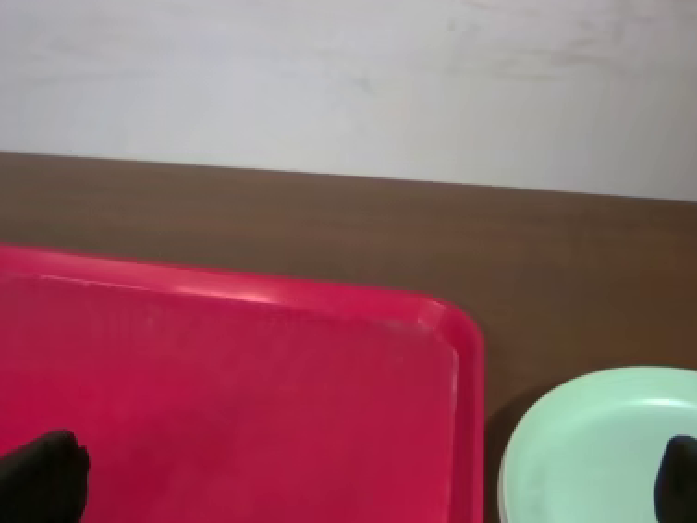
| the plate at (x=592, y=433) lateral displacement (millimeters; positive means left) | -114 |
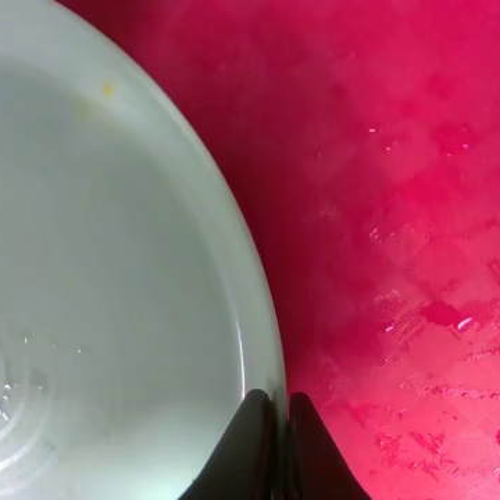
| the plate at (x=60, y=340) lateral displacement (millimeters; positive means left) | 56 |
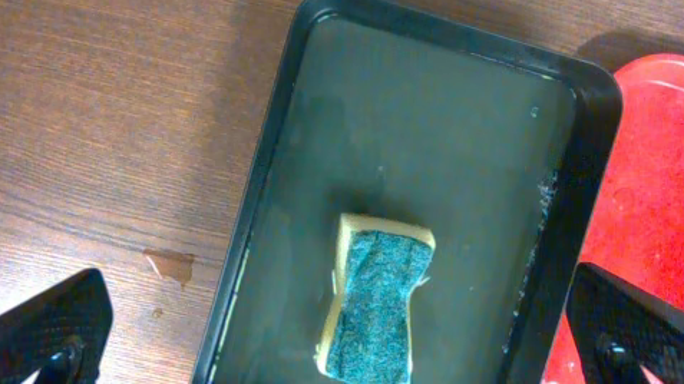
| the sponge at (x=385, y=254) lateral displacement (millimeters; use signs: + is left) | -24 |
